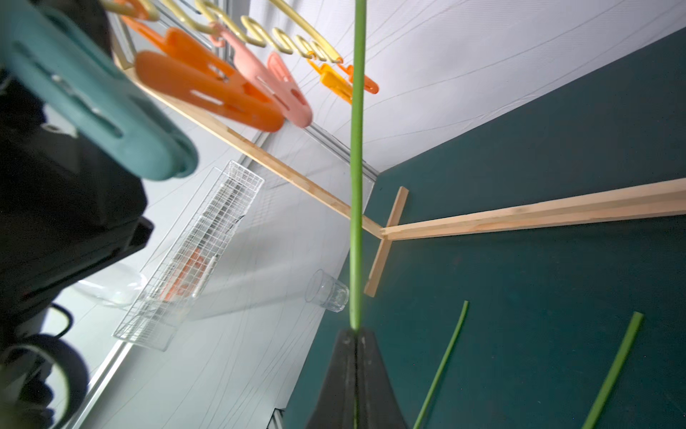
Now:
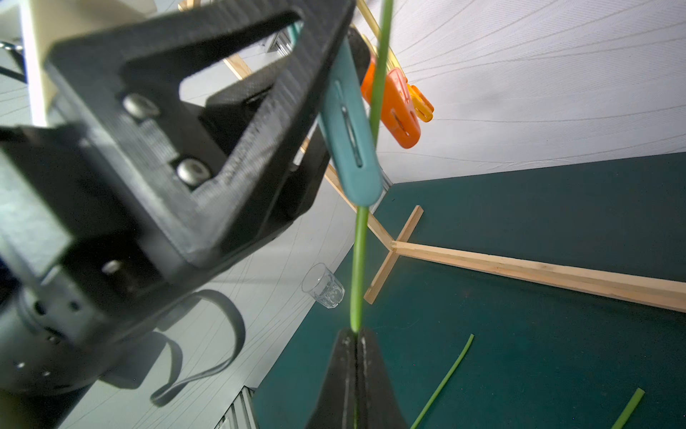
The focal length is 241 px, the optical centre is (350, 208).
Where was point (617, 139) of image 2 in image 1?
[576, 55]
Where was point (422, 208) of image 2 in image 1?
[407, 188]
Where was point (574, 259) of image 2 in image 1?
[553, 193]
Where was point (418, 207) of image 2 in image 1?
[402, 188]
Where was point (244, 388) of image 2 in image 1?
[276, 411]
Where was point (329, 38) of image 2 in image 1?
moved
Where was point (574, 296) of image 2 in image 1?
[559, 232]
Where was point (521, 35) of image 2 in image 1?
out of view
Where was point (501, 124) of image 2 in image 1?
[458, 80]
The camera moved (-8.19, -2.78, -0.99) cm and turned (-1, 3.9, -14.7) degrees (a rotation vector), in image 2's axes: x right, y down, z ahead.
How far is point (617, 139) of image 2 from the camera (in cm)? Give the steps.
Same point in image 1: (576, 55)
Lens distortion: small, but non-square pixels can throw off triangulation
Depth ≈ 41.8 cm
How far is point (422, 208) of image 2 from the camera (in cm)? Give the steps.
Same point in image 1: (407, 188)
Lens distortion: small
Corrected for the turn = (407, 188) rotated by (1, -3.9, 14.7) degrees = (394, 197)
Disparity in x = 394 − 422 = -28 px
Pixels from centre = 394 − 350 = 44 px
Depth = (focal length × move right − pixels from centre × move ahead) ÷ disparity = (241 × (-8.19) − 44 × (-0.99)) ÷ (-28) = (-1973.79 − (-43.56)) ÷ (-28) = -1930.23 ÷ (-28) = 68.9 cm
